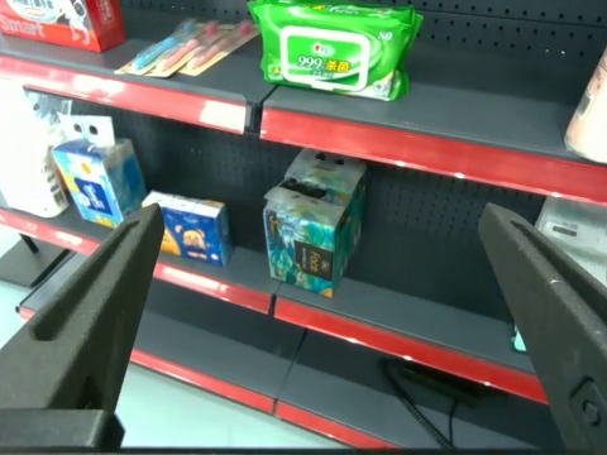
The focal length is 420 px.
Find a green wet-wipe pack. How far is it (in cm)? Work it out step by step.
Location: (331, 51)
Edge pixels: (262, 44), (405, 54)
Apparent size = √((405 - 262)² + (54 - 44)²) = 143 px
Real size ≈ 18.1 cm
Depth = focal length · real size / apparent size = 420 · 18.1 / 143 = 53.2 cm
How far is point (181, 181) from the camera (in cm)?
101.8
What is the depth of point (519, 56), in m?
0.632
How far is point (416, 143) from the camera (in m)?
0.483
